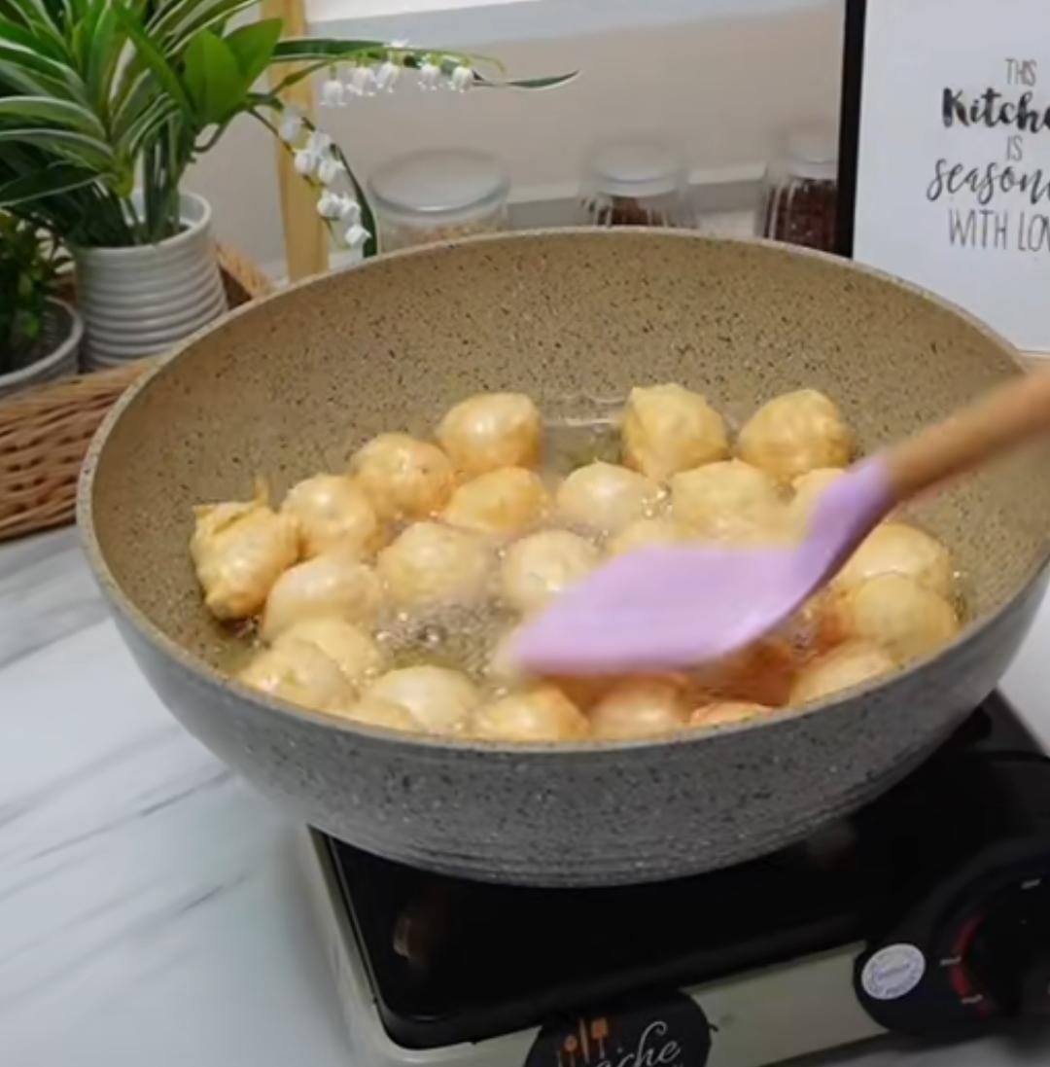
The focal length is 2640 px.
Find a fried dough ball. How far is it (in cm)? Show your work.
Position in the image: (241, 553)
Edges: (218, 618), (263, 490)
Size in the image = sqrt((263 - 218)**2 + (618 - 490)**2) = 136 px
Real size ~ 4.3 cm
Distance = focal length * real size / size in the image = 2640 * 4.3 / 136 = 83.5 cm
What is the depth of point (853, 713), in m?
0.674
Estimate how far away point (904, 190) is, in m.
1.006
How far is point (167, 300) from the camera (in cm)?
98.9
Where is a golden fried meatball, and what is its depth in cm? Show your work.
Position in the image: (896, 616)
Edges: (831, 602), (958, 629)
Size in the image = sqrt((958 - 831)**2 + (629 - 602)**2) = 130 px
Real size ~ 3.8 cm
Distance = focal length * real size / size in the image = 2640 * 3.8 / 130 = 77.2 cm
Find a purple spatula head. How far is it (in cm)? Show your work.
Position in the image: (700, 591)
Edges: (521, 664), (892, 502)
Size in the image = sqrt((892 - 521)**2 + (664 - 502)**2) = 405 px
Real size ~ 11.4 cm
Distance = focal length * real size / size in the image = 2640 * 11.4 / 405 = 74.3 cm
